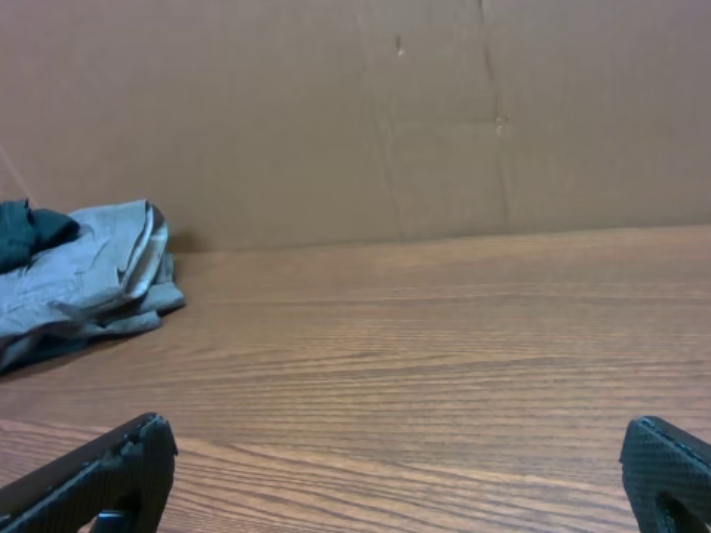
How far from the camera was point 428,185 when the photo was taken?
0.628 meters

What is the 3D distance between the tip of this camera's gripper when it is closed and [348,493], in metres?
0.247

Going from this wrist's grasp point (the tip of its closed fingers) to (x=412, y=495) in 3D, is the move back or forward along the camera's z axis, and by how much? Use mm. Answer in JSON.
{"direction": "forward", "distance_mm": 205}

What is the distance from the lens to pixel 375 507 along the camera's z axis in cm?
29.9

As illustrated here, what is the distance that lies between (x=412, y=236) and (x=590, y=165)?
0.810 ft

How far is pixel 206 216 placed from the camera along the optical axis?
2.574 ft

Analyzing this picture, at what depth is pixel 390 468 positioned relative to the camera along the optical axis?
0.322 metres

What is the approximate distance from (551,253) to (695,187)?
17.9 centimetres

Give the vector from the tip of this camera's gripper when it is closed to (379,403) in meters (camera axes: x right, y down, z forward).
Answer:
(0.012, 0.075, 0.289)

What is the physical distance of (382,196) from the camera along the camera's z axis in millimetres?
658

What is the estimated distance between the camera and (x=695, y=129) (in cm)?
48.8

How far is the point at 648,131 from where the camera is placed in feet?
1.660

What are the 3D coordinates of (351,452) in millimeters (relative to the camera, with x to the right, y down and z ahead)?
(-2, 133, 344)

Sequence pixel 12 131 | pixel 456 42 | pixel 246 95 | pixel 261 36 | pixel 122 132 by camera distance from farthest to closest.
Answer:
1. pixel 12 131
2. pixel 122 132
3. pixel 246 95
4. pixel 261 36
5. pixel 456 42

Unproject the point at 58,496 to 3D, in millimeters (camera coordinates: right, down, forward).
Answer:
(-40, 31, 68)

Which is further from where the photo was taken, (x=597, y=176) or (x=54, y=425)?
(x=597, y=176)

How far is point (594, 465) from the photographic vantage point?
0.931 ft

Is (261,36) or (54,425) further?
(261,36)

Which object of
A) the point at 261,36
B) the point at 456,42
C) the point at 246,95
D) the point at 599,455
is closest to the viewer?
the point at 599,455

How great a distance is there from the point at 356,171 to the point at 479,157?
0.545 feet

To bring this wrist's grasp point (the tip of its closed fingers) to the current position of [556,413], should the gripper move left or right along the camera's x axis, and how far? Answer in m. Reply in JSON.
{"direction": "right", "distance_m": 0.133}

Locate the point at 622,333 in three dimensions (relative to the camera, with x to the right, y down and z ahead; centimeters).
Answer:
(22.5, 5.7, 38.5)

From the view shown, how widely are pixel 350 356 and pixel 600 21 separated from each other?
42.7cm

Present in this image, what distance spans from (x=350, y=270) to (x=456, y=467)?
13.64 inches

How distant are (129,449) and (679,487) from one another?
9.1 centimetres

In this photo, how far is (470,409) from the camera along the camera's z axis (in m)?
0.352

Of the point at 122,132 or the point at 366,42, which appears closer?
the point at 366,42
